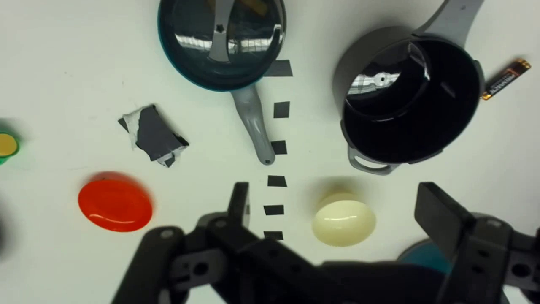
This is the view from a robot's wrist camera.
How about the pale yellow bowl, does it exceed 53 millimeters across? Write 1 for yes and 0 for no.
1

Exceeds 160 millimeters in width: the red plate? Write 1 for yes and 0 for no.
0

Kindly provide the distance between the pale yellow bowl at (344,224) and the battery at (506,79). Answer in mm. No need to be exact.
About 249 millimeters.

